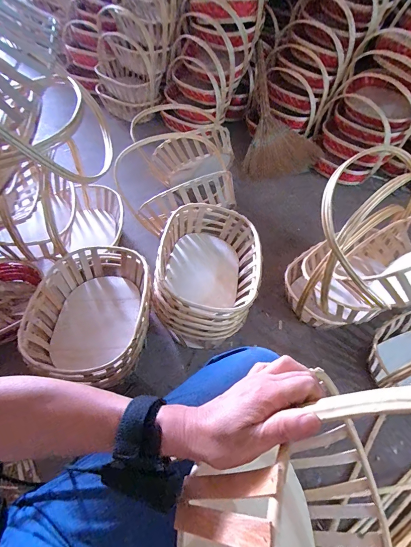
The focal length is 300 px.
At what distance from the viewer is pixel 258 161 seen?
1498 mm

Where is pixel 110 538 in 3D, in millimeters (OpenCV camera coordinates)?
(-105, 295, 337)

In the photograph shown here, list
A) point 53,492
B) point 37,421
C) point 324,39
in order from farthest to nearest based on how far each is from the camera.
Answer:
point 324,39
point 53,492
point 37,421

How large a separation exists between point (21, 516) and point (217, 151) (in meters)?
1.262

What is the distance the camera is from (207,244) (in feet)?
3.410

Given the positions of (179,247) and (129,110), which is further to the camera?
(129,110)

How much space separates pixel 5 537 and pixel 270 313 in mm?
846

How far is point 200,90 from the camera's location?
5.177ft

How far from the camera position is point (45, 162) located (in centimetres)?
68.2

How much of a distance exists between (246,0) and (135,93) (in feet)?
2.469

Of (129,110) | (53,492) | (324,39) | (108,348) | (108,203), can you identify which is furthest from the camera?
(129,110)

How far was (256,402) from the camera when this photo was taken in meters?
0.255

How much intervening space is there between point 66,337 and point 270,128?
1479mm

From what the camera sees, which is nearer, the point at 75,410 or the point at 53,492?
the point at 75,410

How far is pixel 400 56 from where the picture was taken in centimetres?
137.9

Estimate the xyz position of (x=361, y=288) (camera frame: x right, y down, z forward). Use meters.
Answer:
(0.397, 0.039, 0.773)

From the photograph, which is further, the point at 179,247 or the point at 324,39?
the point at 324,39

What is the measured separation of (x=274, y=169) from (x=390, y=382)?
106.5cm

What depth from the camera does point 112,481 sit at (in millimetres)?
298

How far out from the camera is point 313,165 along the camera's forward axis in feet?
5.205

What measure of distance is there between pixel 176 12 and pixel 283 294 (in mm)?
1574

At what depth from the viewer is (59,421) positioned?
0.894 ft

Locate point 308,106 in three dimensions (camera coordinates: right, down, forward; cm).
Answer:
(54.0, -87.8, 159.5)
